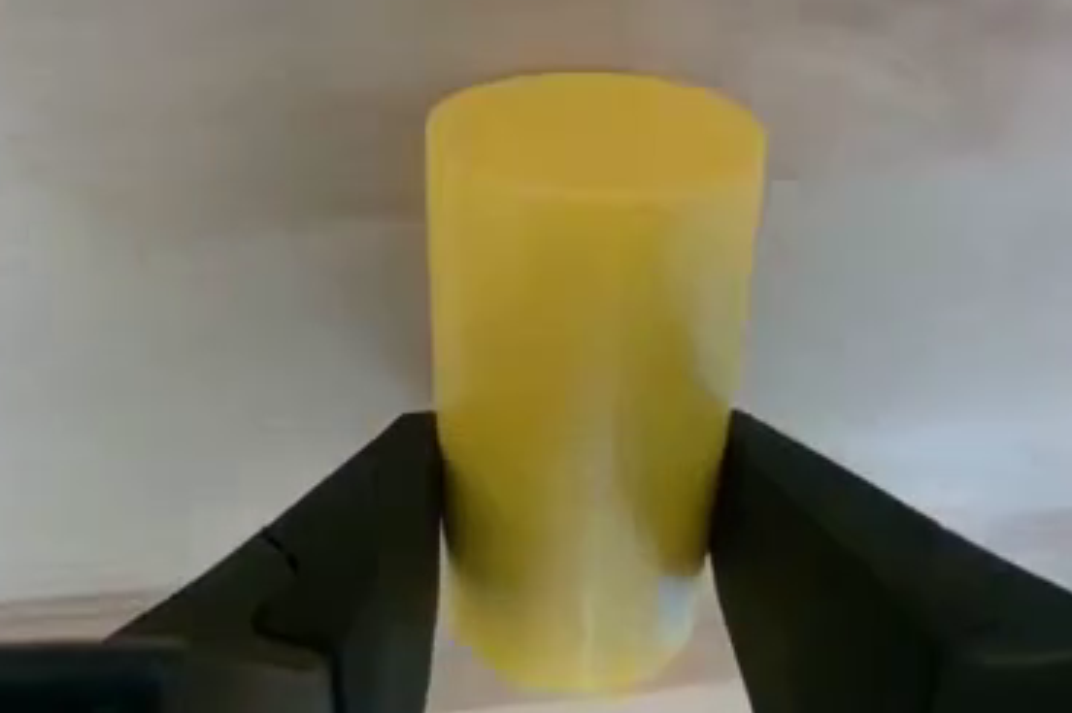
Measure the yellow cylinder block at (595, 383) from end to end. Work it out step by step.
True size ≈ 6.2 cm
Opposite edges: (595, 74), (595, 691)
Size in the image = 691 - 74 = 617 px
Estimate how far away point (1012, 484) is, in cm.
12.8
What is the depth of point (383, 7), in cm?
9.0
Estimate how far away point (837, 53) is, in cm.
9.5
